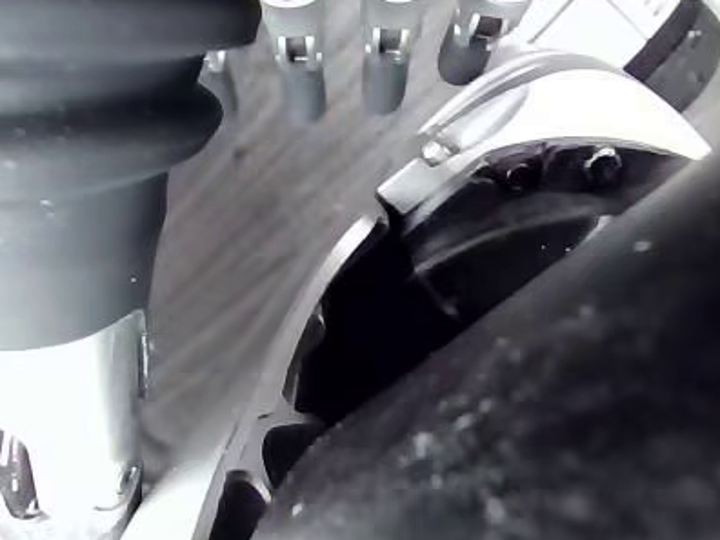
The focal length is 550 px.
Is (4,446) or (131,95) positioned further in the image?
(4,446)

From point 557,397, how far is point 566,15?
60.5cm

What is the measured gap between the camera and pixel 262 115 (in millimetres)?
683

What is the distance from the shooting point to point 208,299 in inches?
33.69

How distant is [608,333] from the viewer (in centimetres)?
4.3

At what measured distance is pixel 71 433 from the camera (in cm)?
10.8

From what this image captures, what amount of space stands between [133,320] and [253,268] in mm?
717

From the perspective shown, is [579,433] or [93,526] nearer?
[579,433]

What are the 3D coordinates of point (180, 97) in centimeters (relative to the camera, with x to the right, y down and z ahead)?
(-2.1, -2.0, 6.1)

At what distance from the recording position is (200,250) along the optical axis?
81.4 centimetres

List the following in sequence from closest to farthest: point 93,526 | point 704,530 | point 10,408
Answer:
point 704,530 → point 10,408 → point 93,526

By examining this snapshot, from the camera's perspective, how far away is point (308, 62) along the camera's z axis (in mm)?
153

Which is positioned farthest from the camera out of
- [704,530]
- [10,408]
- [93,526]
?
[93,526]

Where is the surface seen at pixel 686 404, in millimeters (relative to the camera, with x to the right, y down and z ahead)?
(20, 8, 36)

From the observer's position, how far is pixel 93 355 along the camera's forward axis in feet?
0.308

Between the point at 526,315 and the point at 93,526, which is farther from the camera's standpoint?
the point at 93,526

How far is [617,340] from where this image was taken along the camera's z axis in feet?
0.139

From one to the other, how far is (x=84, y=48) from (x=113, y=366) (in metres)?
0.069

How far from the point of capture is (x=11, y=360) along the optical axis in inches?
3.50

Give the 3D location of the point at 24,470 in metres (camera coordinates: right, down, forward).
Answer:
(-0.073, 0.043, 0.114)

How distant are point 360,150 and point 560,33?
241mm

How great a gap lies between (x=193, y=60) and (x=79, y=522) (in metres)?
0.121
